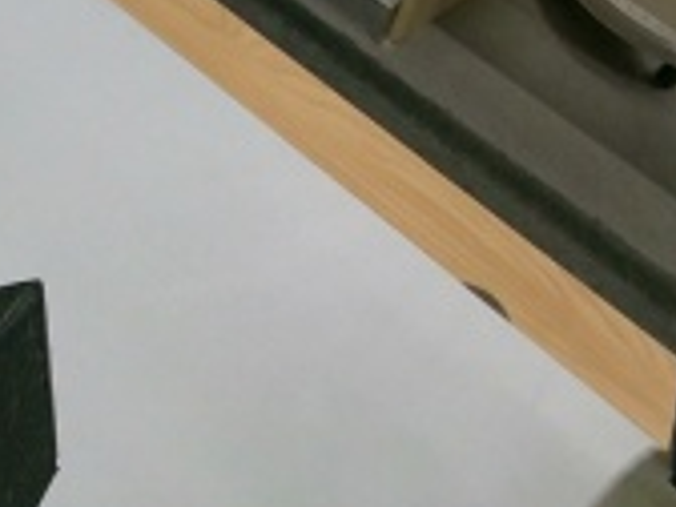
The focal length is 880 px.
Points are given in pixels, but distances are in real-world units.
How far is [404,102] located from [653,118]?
0.552 m

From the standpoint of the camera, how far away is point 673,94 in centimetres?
187.8

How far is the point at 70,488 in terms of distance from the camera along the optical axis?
0.357 m

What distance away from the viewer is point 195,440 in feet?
1.277

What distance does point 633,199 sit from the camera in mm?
1619

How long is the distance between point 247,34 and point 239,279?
0.235m

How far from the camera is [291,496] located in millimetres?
387

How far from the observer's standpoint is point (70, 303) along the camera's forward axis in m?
0.413

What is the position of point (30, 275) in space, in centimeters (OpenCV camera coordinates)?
(-15.0, 1.1, 41.6)

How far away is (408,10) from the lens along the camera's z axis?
1.645 meters

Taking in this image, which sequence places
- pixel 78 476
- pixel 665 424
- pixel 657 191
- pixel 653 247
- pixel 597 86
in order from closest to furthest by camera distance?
pixel 78 476 < pixel 665 424 < pixel 653 247 < pixel 657 191 < pixel 597 86

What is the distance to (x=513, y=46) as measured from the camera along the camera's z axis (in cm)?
181.5

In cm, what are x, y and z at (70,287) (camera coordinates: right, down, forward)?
(-13.1, 1.7, 41.9)

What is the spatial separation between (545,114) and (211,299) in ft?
4.484

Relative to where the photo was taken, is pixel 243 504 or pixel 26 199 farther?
pixel 26 199

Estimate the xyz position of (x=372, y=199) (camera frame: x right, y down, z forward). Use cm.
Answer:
(2.0, -3.4, 55.0)

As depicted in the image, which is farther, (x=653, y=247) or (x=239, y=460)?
(x=653, y=247)

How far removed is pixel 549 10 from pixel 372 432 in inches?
67.03

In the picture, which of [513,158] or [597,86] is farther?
[597,86]

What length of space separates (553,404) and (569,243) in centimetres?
106.1

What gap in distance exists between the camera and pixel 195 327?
0.427 meters

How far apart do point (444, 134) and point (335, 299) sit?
114.9 cm

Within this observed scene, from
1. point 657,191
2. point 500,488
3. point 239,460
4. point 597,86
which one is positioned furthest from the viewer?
point 597,86
